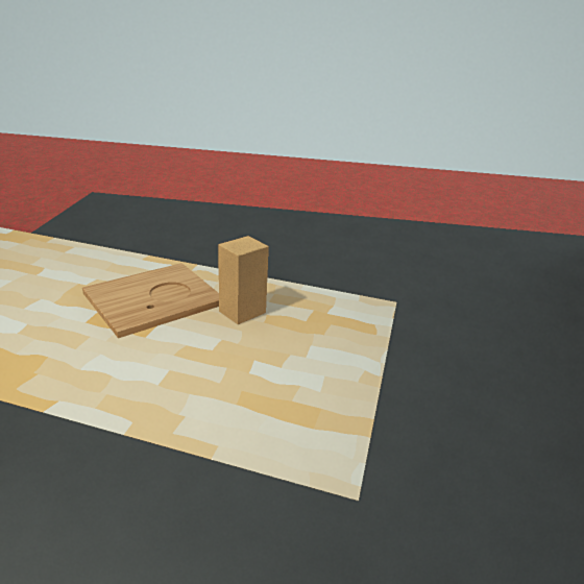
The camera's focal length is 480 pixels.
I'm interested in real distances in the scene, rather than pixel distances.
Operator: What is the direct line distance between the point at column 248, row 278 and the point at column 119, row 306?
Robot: 16 centimetres
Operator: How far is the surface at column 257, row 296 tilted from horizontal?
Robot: 90°
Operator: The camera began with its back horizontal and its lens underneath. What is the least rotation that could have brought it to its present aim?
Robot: 61°
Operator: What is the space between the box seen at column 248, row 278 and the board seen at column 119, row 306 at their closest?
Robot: 1 centimetre
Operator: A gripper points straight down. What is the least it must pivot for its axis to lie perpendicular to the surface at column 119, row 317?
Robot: 0°
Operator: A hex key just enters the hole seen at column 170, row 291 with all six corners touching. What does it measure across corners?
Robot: 5 centimetres
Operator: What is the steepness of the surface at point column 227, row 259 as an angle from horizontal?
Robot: 90°
